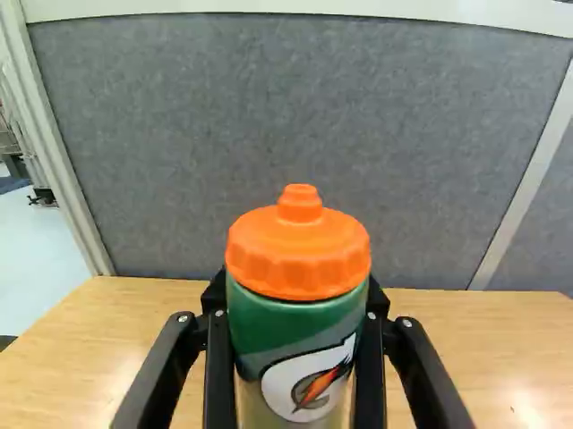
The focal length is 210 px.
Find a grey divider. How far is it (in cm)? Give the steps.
Pixel: (190, 115)
Endpoints: (63, 139), (529, 158)
Span in the image = √((529 − 63)² + (158 − 139)²) = 466 px
Real span ≈ 80.5 cm
Distance = focal length × real span / span in the image = 210 × 80.5 / 466 = 36.3 cm
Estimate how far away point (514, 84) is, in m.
0.306
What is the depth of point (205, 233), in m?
0.441
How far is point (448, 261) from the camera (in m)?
0.458
